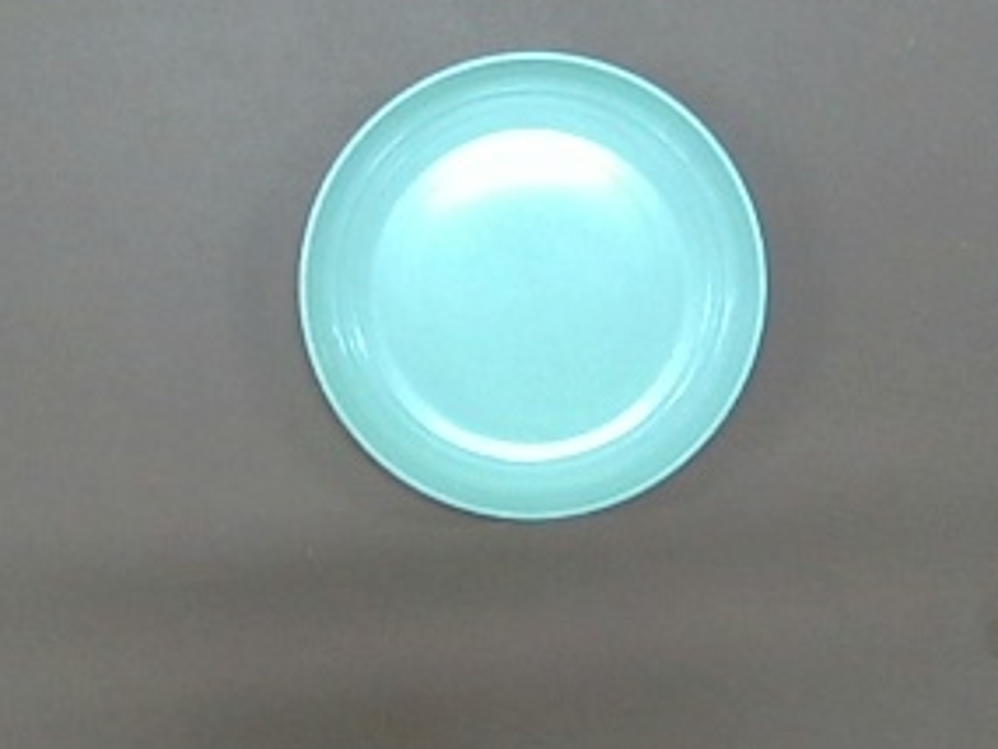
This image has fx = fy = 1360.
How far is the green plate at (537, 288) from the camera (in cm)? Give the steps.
Real size: about 20.0 cm
Edge pixels: (295, 287), (768, 287)
Size in pixels = 768 - 295 = 473 px
Distance from the camera = focal length * real size / size in pixels = 1360 * 20.0 / 473 = 57.5 cm
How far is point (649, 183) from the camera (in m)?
0.588
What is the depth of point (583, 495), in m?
0.589
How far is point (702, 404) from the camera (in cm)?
58.6
